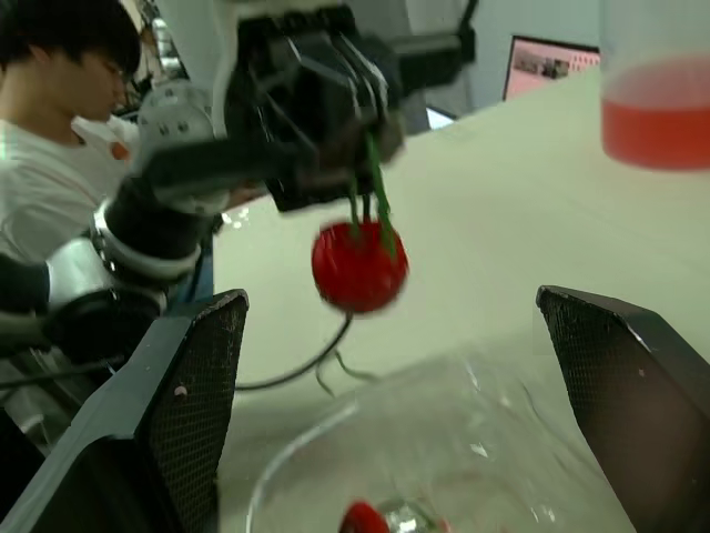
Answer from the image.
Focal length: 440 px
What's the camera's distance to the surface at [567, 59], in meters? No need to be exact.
~0.86 meters
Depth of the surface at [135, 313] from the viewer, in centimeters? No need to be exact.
~27 centimeters
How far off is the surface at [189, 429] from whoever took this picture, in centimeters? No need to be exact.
~7 centimeters
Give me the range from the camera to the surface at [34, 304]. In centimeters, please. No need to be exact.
~27 centimeters
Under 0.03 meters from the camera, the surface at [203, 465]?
No
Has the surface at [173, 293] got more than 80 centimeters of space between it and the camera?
No
